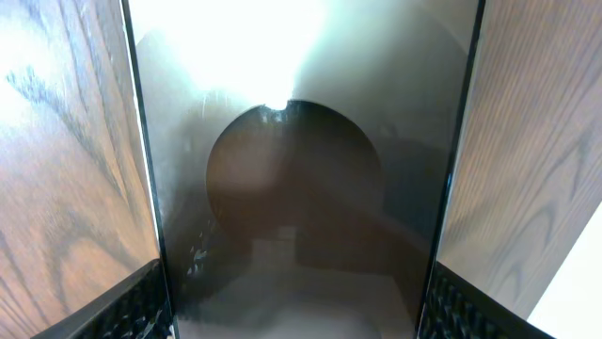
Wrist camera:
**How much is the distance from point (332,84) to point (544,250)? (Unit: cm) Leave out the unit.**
49.8

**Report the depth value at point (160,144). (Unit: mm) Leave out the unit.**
79

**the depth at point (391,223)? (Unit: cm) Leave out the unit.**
8.4

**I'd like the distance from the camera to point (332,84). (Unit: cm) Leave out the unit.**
7.3

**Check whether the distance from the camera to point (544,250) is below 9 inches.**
no

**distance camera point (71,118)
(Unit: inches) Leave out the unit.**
6.7

